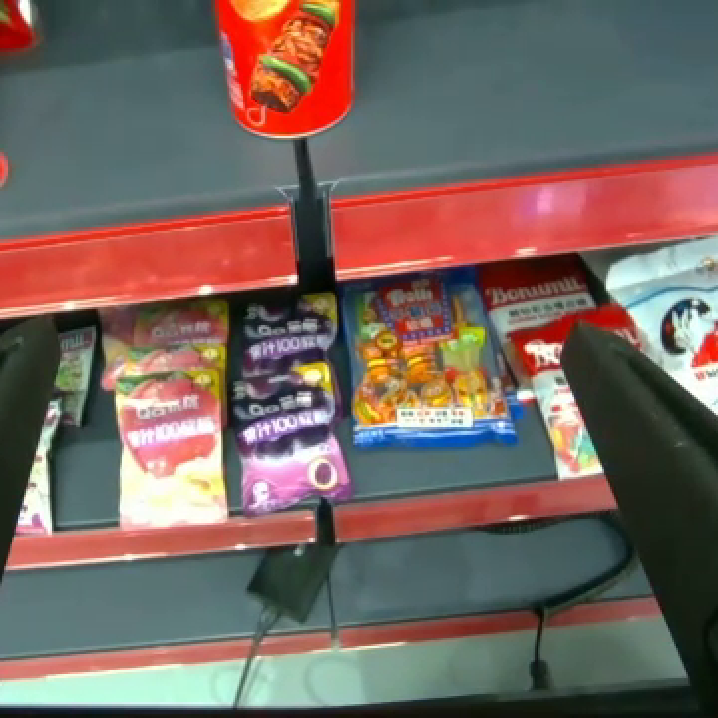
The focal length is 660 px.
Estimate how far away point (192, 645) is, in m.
0.95
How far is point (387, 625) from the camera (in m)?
0.98
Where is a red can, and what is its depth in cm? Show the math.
Pixel: (288, 38)
Edges: (226, 68), (352, 68)
Apparent span = 352 - 226 = 126 px
Physical span ≈ 6.1 cm
Distance from the camera = focal length × physical span / apparent span = 660 × 6.1 / 126 = 32.0 cm
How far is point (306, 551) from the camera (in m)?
1.00
